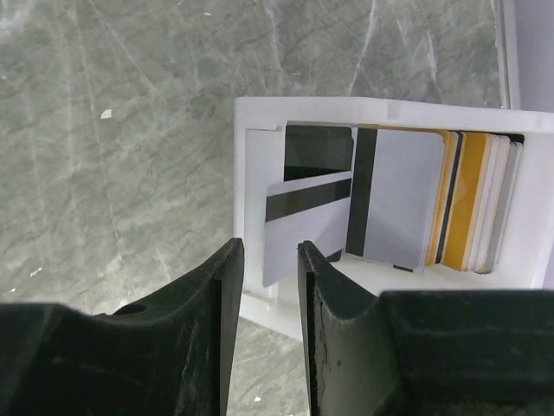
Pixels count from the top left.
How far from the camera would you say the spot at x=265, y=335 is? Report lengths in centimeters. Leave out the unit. 24.4
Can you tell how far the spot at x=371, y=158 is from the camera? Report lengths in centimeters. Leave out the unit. 21.6
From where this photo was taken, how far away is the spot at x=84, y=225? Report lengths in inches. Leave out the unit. 7.4
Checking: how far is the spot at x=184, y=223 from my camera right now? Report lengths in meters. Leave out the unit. 0.205
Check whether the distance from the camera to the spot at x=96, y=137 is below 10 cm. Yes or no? no
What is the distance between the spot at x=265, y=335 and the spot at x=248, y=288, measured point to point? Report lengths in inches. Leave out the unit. 2.9
